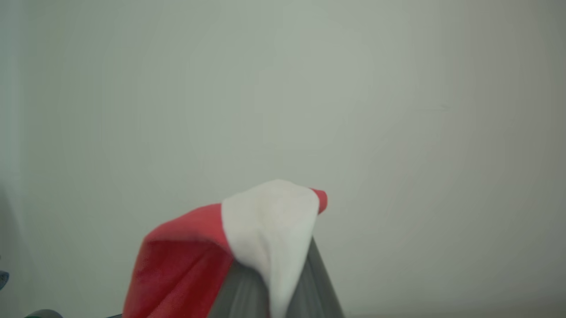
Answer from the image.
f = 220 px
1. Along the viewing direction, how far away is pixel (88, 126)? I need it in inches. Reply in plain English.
29.0 inches or so.
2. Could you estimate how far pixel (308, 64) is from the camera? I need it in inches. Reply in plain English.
Approximately 24.3 inches.
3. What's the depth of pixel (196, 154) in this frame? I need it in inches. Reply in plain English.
Looks like 26.8 inches.
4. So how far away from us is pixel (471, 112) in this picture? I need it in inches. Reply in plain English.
Approximately 21.9 inches.
